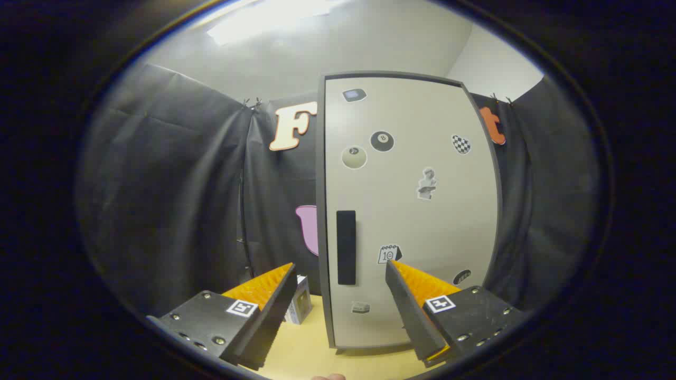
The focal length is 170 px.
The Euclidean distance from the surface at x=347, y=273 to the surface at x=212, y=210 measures 71 cm.
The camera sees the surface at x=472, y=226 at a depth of 26 cm.
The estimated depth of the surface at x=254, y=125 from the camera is 85 cm.
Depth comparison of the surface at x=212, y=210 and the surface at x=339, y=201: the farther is the surface at x=212, y=210.
